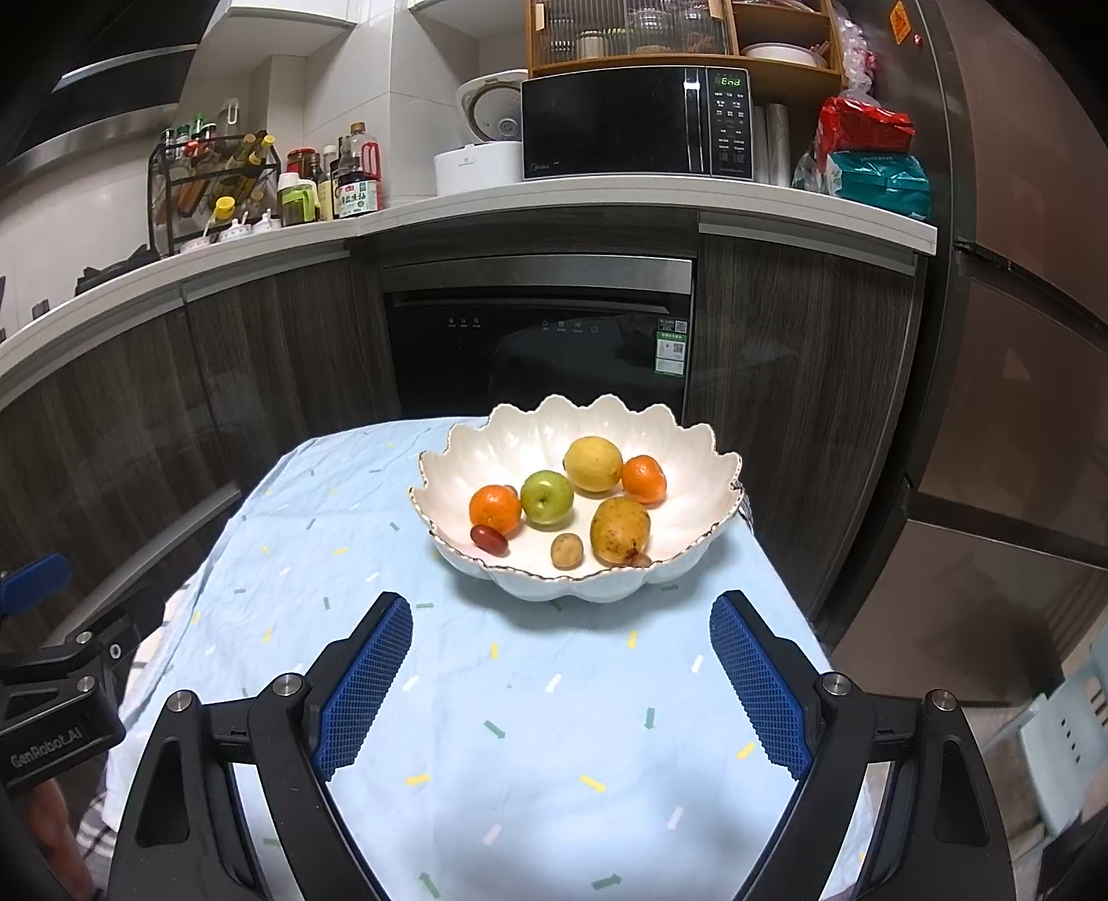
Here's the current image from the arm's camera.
Question: Which is nearer to us in this shot, the green apple or the microwave?
Answer: the green apple

Question: Estimate depth: the small red fruit at <489, 539>.
Answer: 13.5 inches

Question: Can you tell how far the yellow lemon is from the camera?
Answer: 15.6 inches

Question: 3 inches of clearance, enough for the green apple?
Answer: yes

Question: Which is the more faraway one, the light blue cloth or the built-in black appliance?
Answer: the built-in black appliance

Question: What width must the gripper clear to close on the yellow lemon?
Answer: 2.3 inches

Question: Which is the more distant of the white scalloped bowl and the brownish-yellow mango?
Answer: the white scalloped bowl

